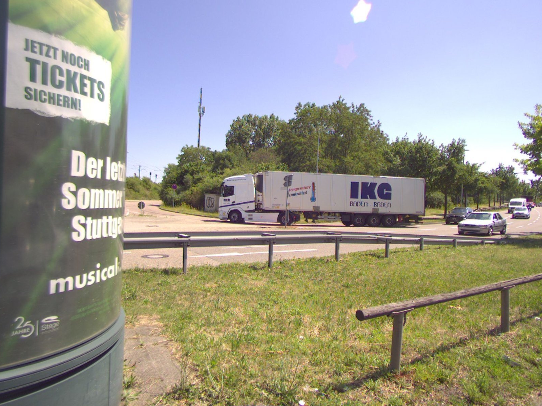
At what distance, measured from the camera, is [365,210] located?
27120 millimetres

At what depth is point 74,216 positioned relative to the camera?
1712 millimetres

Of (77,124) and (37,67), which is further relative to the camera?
(77,124)

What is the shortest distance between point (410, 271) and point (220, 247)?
597 cm

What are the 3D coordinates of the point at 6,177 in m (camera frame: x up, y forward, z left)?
(0.10, 1.40, 1.15)

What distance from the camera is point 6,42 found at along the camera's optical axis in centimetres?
138

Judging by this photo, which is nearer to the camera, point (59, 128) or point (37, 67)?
point (37, 67)

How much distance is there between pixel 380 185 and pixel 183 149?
3485 centimetres

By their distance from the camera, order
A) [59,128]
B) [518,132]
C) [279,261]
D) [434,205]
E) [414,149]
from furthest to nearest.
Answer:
1. [434,205]
2. [414,149]
3. [518,132]
4. [279,261]
5. [59,128]

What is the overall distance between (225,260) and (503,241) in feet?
39.6

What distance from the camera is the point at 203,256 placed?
356 inches

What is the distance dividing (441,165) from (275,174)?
74.5 feet

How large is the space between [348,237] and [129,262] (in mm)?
5822

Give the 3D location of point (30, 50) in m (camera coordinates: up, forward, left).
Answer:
(0.65, 1.45, 1.07)

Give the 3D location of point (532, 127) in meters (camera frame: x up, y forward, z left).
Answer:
(3.17, 14.97, -11.36)

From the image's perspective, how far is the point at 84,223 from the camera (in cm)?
180

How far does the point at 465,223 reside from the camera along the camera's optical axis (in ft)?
67.8

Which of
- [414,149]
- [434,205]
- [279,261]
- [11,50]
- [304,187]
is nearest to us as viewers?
[11,50]

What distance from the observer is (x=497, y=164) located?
70.1 metres

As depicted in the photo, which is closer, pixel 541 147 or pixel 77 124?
pixel 77 124

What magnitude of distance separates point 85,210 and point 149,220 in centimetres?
2162

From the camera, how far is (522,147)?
16.4m

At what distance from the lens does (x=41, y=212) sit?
156cm
